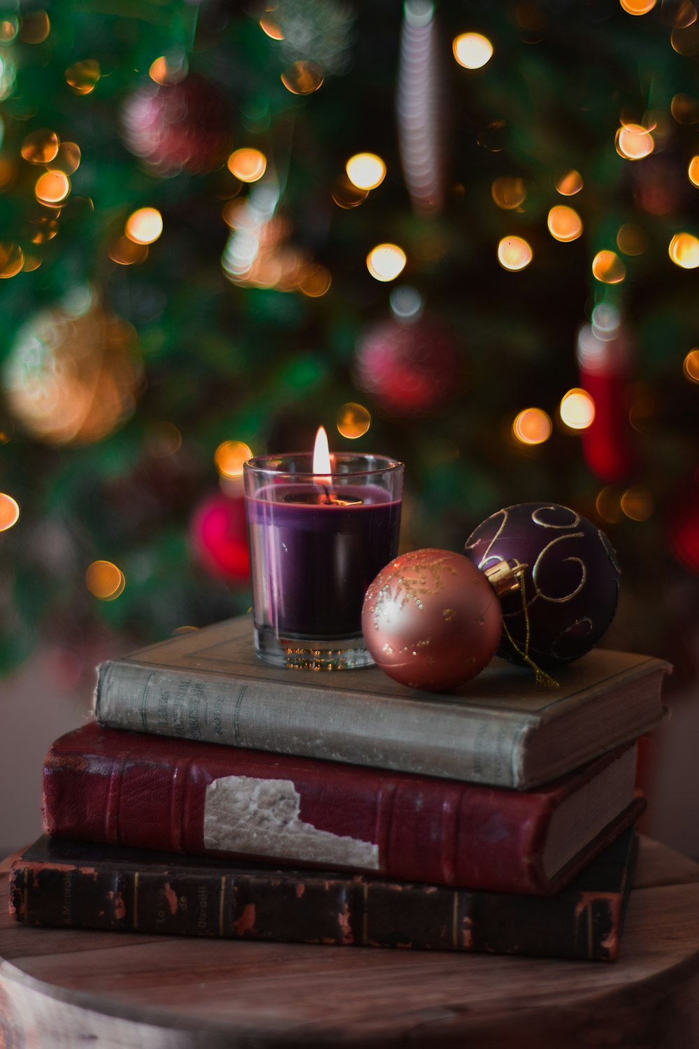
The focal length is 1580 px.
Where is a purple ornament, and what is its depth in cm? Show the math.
Position in the image: (551, 578)
Edge pixels: (520, 503), (581, 654)
Span in the image = √((581 − 520)² + (654 − 503)²) = 163 px
True span ≈ 6.7 cm
Distance = focal length × true span ÷ span in the image = 1580 × 6.7 ÷ 163 = 64.9 cm
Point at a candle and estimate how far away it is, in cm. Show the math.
Position in the image: (318, 551)
Edge pixels: (301, 664), (324, 431)
Span in the image = √((324 − 301)² + (664 − 431)²) = 234 px
True span ≈ 10.0 cm
Distance = focal length × true span ÷ span in the image = 1580 × 10.0 ÷ 234 = 67.5 cm
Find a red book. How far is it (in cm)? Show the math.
Position in the image: (333, 811)
Edge pixels: (44, 786), (618, 832)
Span in the image = √((618 − 44)² + (832 − 786)²) = 576 px
True span ≈ 23.0 cm
Distance = focal length × true span ÷ span in the image = 1580 × 23.0 ÷ 576 = 63.1 cm
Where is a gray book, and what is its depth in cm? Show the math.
Position in the image: (384, 708)
Edge pixels: (100, 691), (653, 725)
Span in the image = √((653 − 100)² + (725 − 691)²) = 554 px
True span ≈ 22.4 cm
Distance = focal length × true span ÷ span in the image = 1580 × 22.4 ÷ 554 = 63.9 cm
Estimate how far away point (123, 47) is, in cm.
111.4
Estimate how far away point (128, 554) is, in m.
1.203
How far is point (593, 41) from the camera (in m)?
1.080
